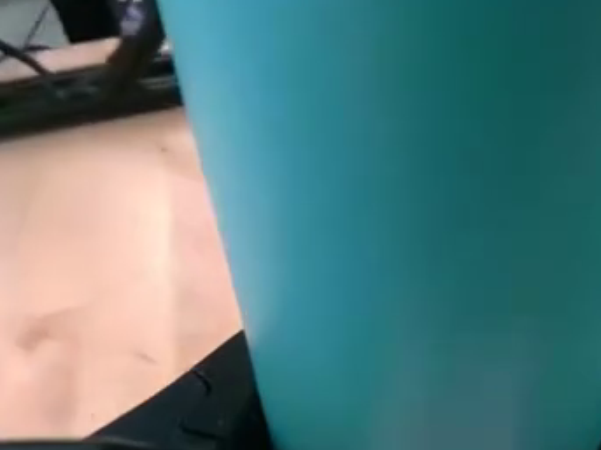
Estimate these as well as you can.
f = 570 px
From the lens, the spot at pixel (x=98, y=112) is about 0.465 metres away.
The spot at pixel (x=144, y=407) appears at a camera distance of 0.067 metres.
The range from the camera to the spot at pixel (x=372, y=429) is 0.061 metres.
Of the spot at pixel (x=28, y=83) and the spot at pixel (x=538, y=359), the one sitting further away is the spot at pixel (x=28, y=83).
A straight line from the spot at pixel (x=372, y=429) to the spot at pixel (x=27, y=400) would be 0.259 metres long.
